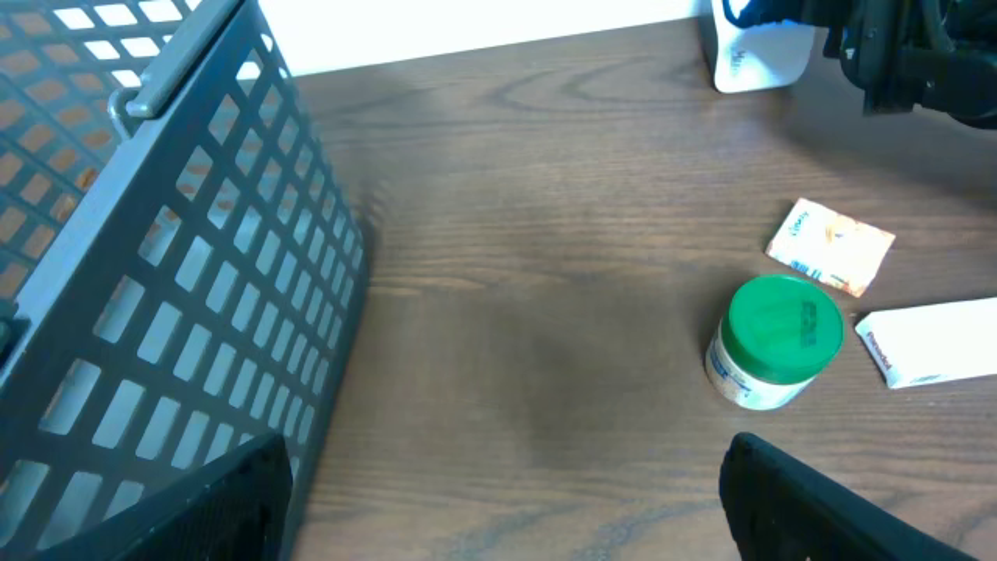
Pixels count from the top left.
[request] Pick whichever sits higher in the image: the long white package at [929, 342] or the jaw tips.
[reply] the long white package at [929, 342]
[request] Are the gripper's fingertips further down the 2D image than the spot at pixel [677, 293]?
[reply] yes
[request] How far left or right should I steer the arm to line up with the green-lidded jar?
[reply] right 0.165 meters
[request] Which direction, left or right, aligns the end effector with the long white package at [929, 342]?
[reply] right
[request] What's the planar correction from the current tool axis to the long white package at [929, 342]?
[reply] right 0.294 meters; down 0.118 meters
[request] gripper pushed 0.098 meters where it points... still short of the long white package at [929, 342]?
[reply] yes
